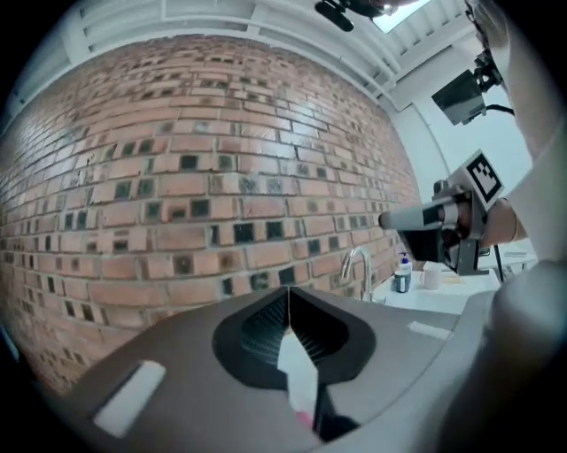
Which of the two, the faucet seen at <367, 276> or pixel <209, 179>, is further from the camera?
The faucet seen at <367, 276>, it's more distant.
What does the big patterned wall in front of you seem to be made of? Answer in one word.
Brick
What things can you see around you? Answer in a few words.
Wall, faucet, pump bottle, robot arm, black-and-white marker, dark screen
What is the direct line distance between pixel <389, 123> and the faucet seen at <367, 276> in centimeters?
170.3 centimeters or so.
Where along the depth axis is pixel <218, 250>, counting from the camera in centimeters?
Estimated at 27.9 centimeters.
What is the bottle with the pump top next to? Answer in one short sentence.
The pump bottle is next to the faucet.
